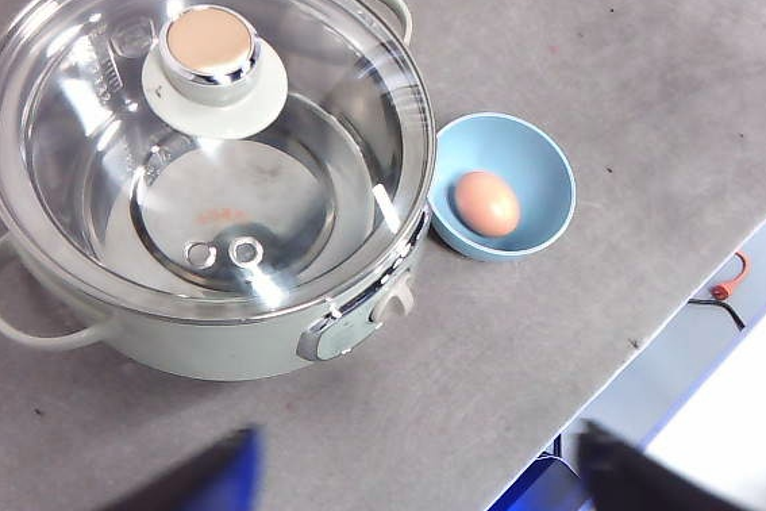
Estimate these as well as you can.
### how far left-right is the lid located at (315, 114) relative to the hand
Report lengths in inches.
Roughly 3.0 in left.

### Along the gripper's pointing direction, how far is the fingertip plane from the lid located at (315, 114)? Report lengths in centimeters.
About 36.5 cm along the axis.

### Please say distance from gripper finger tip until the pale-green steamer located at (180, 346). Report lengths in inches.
About 9.5 in straight-line.

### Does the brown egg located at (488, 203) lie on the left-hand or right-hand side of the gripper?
I'd say right.

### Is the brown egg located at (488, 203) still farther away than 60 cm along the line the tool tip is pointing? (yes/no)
No.

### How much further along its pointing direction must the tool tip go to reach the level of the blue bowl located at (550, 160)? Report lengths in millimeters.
371 mm in the pointing direction.

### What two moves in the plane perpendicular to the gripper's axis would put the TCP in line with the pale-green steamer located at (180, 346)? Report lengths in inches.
Shift 5.1 in left and 2.4 in down.

